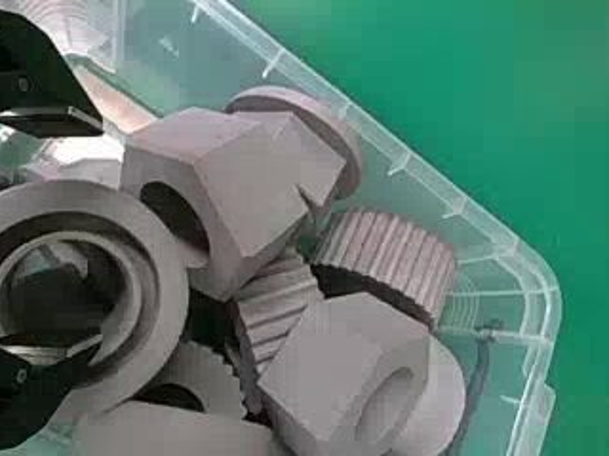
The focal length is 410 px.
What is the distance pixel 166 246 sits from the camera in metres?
0.181

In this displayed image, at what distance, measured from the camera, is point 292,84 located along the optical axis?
9.24 inches

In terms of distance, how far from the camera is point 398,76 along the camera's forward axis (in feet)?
1.499

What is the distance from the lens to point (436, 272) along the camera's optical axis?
11.19 inches

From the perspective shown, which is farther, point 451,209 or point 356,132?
point 451,209

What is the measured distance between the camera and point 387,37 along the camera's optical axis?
46.1 cm

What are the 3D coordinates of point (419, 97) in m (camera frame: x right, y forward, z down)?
(0.126, 0.463, -0.144)

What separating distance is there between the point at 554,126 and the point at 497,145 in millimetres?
107

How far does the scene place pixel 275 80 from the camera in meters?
0.239

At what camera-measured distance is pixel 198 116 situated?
0.206 meters

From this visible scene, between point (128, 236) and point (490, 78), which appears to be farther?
point (490, 78)

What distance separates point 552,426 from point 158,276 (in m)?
0.467

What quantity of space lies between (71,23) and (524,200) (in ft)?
1.589

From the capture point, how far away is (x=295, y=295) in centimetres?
24.0

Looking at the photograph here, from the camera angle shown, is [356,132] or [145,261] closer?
[145,261]

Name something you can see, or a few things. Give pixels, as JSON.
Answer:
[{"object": "ring", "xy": [168, 308]}]

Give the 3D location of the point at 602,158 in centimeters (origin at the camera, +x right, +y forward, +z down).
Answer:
(39.2, 56.3, -9.2)

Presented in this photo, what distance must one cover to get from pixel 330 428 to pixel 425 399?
0.314 ft
